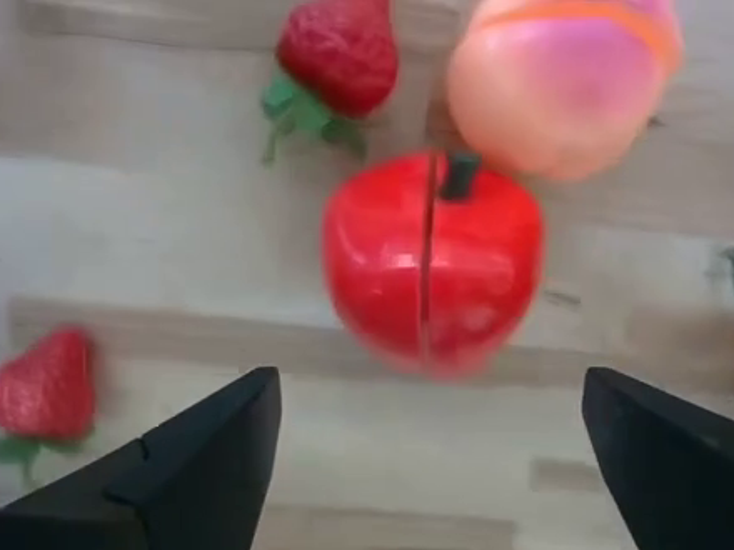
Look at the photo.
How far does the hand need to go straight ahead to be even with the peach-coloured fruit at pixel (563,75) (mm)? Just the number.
34
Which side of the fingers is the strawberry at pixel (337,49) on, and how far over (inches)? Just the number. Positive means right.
-1
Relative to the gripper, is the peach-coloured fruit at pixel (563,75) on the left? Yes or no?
No.
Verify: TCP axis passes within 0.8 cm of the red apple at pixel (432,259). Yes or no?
No.
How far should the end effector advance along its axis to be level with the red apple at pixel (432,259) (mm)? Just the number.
27
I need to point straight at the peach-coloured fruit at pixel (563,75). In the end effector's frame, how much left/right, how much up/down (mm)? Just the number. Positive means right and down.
(26, -59)
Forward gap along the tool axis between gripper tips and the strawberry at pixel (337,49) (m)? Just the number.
0.05
